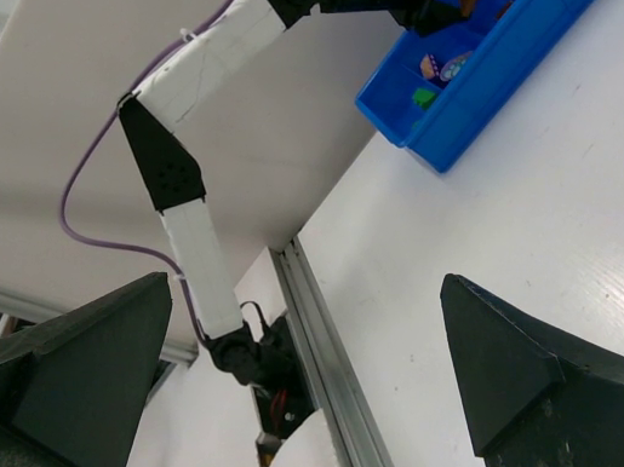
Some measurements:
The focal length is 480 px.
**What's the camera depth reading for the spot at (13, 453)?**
77 millimeters.

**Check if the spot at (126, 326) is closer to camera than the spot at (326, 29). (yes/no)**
Yes.

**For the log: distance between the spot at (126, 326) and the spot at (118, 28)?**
703 millimeters.

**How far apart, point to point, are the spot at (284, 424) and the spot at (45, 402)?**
640 millimeters.

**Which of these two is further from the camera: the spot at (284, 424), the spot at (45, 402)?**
The spot at (284, 424).

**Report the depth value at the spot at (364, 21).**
772 millimeters.

